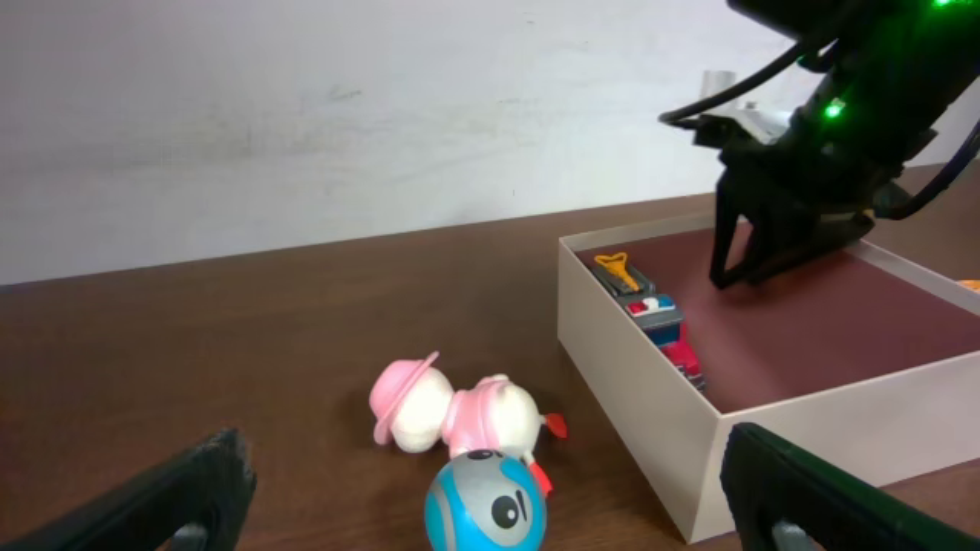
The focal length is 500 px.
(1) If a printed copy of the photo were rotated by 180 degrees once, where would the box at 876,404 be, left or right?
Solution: left
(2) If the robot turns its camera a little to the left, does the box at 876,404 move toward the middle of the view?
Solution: no
